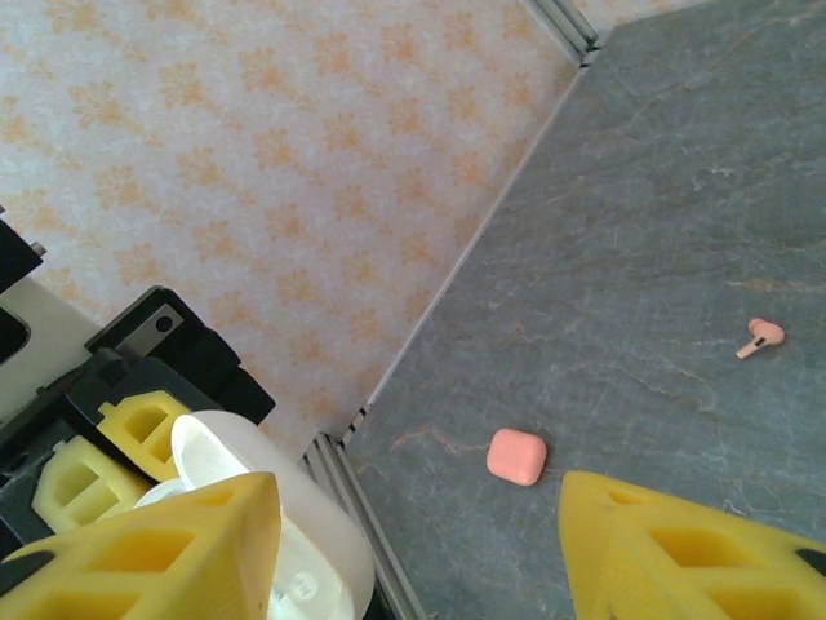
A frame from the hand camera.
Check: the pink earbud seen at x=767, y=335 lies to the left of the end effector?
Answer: No
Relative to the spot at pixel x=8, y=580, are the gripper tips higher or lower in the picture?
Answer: In the picture, the gripper tips appear higher than the spot at pixel x=8, y=580.
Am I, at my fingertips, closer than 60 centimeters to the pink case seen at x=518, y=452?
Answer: Yes
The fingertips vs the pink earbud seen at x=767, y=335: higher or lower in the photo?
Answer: In the photo, the fingertips appear lower than the pink earbud seen at x=767, y=335.
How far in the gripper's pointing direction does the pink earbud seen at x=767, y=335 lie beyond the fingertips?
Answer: Roughly 23.0 centimeters ahead of the tips.
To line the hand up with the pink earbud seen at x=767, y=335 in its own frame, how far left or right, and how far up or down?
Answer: Move the gripper 23.8 centimeters to the right and 9.5 centimeters down.
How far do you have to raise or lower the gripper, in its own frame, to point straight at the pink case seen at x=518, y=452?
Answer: The up/down offset of the pink case seen at x=518, y=452 from the tool axis, in the end effector's frame, is 24.3 centimeters down.
